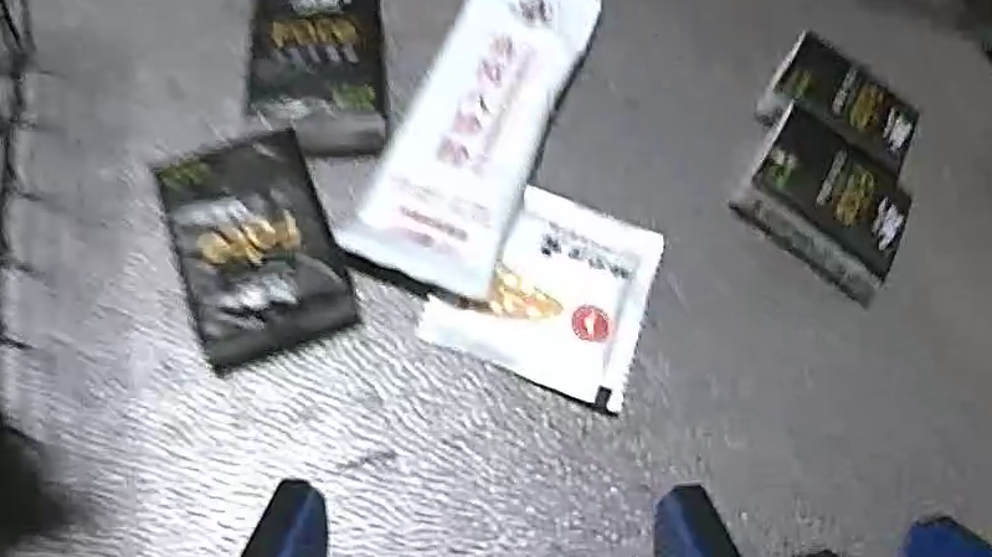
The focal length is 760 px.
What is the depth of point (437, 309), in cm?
23.1
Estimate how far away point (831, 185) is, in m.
0.250
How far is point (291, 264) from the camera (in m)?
0.209
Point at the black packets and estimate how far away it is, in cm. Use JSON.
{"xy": [256, 251], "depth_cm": 20.9}
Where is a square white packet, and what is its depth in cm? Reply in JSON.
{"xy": [558, 313], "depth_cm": 23.3}
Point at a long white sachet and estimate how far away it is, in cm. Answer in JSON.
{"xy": [477, 120], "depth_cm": 25.0}
